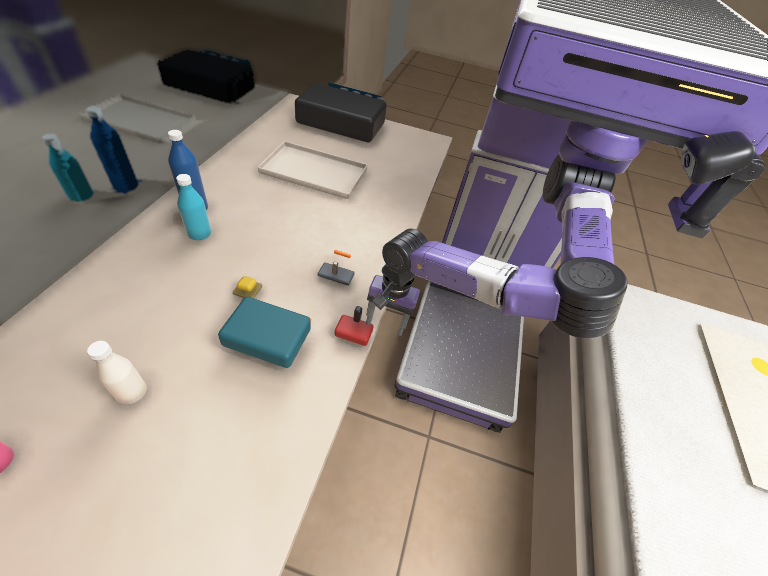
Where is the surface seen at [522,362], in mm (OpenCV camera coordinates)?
(712, 383, 1999)

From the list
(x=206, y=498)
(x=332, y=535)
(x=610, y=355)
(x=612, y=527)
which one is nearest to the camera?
(x=206, y=498)

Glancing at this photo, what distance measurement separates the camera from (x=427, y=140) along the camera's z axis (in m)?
1.780

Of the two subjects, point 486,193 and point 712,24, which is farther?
point 486,193

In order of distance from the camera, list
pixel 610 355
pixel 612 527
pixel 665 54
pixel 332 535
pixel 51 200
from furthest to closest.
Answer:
pixel 332 535
pixel 610 355
pixel 612 527
pixel 51 200
pixel 665 54

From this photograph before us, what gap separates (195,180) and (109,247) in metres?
0.308

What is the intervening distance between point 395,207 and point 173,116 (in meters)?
0.774

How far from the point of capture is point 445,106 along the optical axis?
155.09 inches

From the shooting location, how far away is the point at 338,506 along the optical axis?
146.1 centimetres

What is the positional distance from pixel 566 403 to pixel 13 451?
1503mm

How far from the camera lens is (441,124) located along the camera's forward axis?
366.2 cm

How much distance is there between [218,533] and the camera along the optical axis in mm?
707

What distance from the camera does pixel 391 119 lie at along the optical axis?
11.800 feet

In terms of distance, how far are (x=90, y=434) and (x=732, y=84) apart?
1327 mm

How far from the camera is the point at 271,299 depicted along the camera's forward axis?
1.070 metres

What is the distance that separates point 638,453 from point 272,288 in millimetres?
1113

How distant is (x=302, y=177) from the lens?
1454 millimetres

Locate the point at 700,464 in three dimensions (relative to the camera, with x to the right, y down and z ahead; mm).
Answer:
(875, 488, 1075)

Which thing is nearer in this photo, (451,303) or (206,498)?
(206,498)

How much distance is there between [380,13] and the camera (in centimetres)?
323.3

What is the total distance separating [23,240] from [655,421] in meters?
1.732

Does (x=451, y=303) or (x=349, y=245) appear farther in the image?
(x=451, y=303)

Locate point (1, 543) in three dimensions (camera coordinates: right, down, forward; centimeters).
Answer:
(-64.7, 43.2, 65.8)
